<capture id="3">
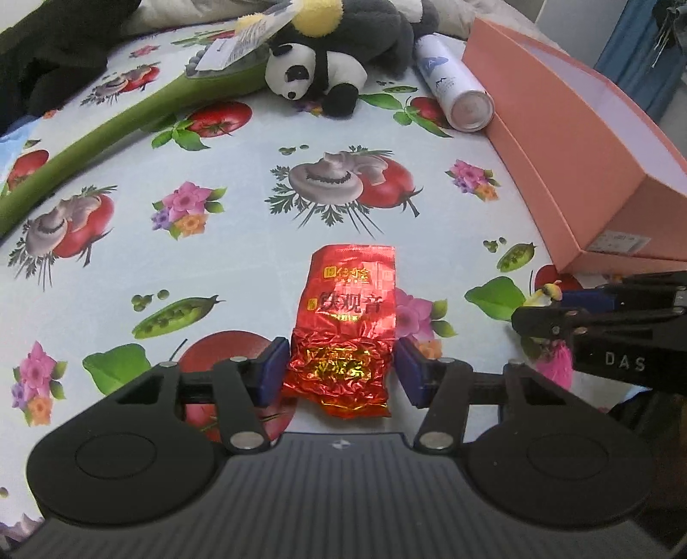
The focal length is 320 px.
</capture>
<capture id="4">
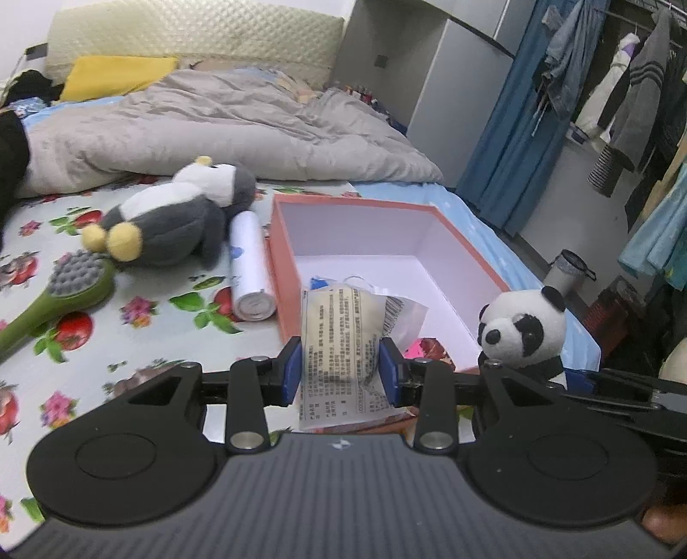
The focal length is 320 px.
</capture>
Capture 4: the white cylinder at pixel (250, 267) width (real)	54 mm
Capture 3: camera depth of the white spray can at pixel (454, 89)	297 mm
